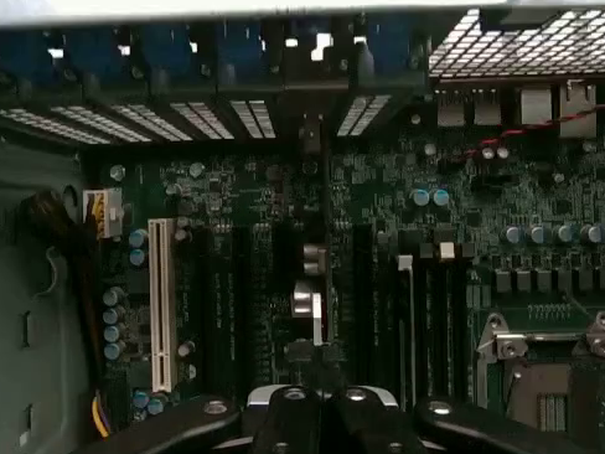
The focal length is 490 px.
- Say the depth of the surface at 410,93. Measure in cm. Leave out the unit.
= 15
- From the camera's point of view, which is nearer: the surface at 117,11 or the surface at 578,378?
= surface at 117,11
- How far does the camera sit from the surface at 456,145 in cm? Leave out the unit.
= 25
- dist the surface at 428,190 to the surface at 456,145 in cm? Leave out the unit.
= 3
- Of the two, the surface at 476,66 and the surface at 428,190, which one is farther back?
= surface at 428,190
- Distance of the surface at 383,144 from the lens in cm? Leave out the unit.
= 25
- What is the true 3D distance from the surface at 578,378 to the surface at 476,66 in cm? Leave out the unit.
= 17
